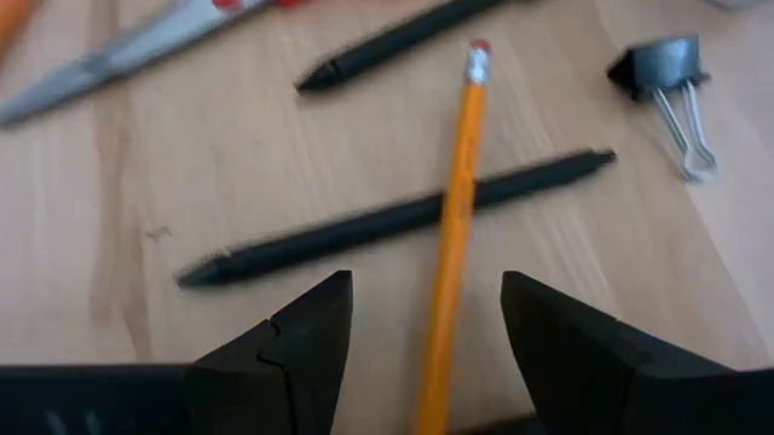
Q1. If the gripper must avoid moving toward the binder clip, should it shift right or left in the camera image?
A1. left

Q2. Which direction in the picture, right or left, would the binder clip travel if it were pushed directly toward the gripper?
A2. left

